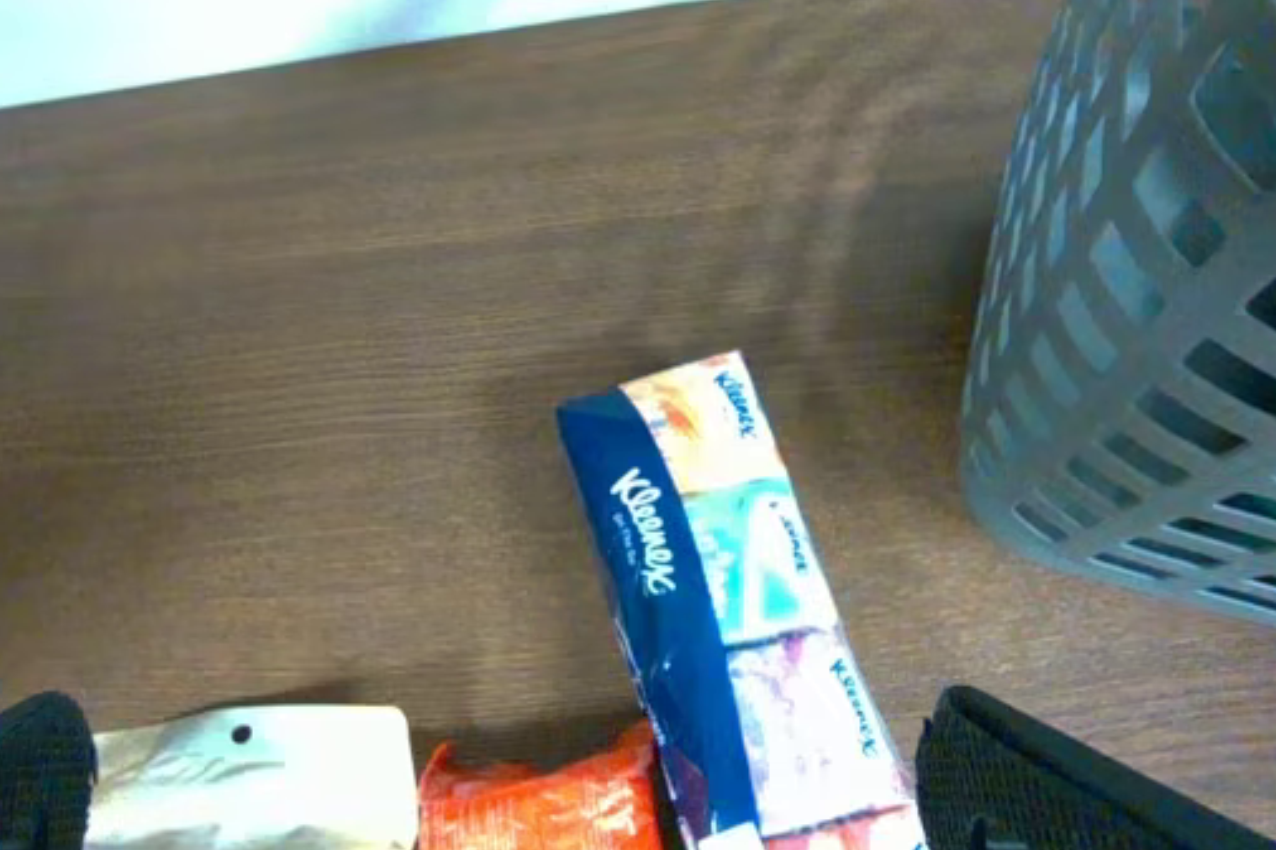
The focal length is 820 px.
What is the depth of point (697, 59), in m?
0.443
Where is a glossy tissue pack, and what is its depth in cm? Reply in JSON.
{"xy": [788, 775], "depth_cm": 24.2}
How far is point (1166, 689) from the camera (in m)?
0.290
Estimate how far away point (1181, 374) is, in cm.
17.1
